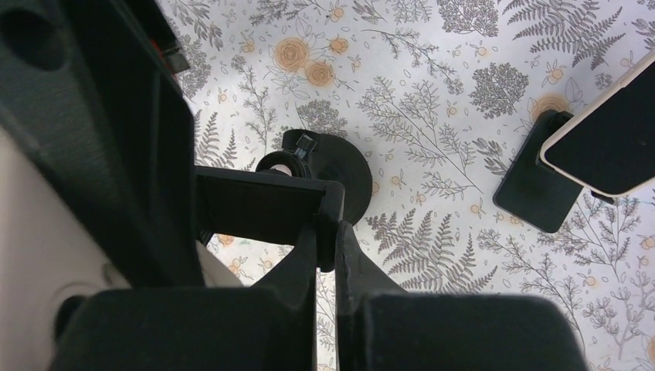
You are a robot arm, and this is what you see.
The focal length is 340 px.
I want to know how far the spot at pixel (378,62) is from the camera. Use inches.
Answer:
15 inches
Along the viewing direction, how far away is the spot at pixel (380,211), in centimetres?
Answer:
36 centimetres
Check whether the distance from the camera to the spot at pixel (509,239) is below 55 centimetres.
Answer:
yep
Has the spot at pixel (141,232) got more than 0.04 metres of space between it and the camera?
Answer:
yep
